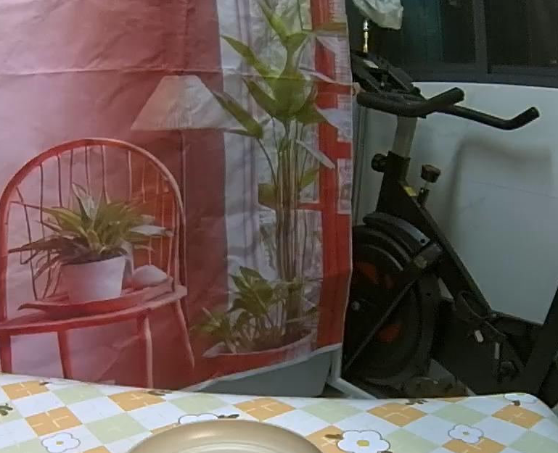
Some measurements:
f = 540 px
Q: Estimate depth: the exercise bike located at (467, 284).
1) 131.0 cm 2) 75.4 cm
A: 1
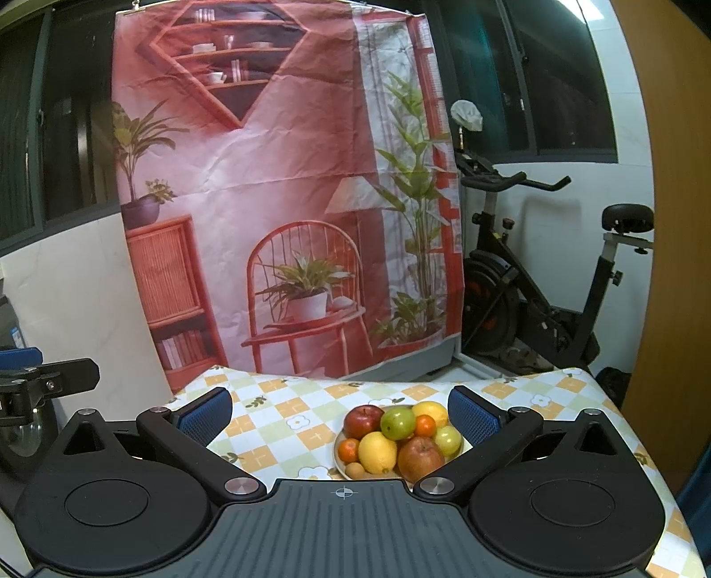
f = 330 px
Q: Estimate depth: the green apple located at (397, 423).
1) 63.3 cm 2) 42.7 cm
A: 2
